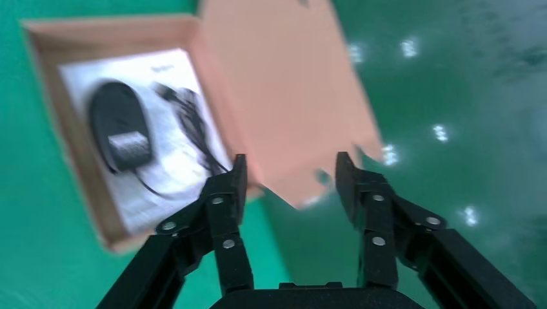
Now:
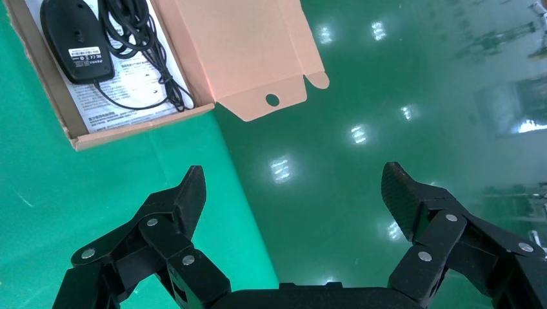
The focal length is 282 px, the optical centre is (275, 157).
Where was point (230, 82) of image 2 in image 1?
[277, 161]
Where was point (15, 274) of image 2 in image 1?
out of view
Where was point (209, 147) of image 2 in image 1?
[251, 229]
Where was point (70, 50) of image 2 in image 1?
[110, 137]
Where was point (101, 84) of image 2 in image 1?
[139, 169]
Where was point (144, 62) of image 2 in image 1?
[185, 141]
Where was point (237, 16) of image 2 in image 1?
[286, 86]
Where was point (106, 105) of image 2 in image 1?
[144, 194]
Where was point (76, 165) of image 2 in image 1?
[110, 265]
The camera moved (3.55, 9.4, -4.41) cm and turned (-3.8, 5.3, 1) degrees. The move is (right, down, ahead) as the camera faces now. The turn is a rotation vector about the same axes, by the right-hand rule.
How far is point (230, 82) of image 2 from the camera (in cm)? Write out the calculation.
In image 1: (277, 161)
Lens distortion: small
Corrected for the turn = (277, 161) rotated by (3.8, -5.3, -1) degrees = (251, 142)
Parallax in y = 142 - 82 = 60 px
Pixels from centre = 142 - 157 = -15 px
Depth = (focal length · move down - pixels from centre · move ahead) / parallax = (282 · 9.4 - (-15) · (-4.41)) / 60 = (2650.8 - 66.15) / 60 = 2584.65 / 60 = 43.1 cm
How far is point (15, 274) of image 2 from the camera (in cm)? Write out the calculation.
In image 1: out of view, so can't triangulate
Estimated depth ≈ 29.6 cm
